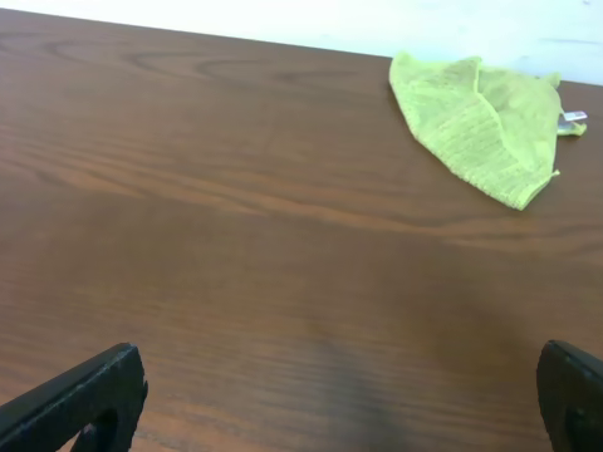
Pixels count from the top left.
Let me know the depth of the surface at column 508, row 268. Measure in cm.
The surface at column 508, row 268 lies at roughly 29.7 centimeters from the camera.
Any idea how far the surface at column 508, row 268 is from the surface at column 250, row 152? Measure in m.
Straight-line distance, the surface at column 508, row 268 to the surface at column 250, row 152: 0.248 meters.
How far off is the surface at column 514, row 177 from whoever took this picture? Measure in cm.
From the lens, the surface at column 514, row 177 is about 35.4 centimeters away.
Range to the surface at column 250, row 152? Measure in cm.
Measured from the camera, the surface at column 250, row 152 is 39.3 centimeters away.
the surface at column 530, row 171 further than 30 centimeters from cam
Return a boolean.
true
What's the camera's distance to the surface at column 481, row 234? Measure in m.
Relative to the camera, the surface at column 481, row 234 sits at a depth of 0.322 meters.
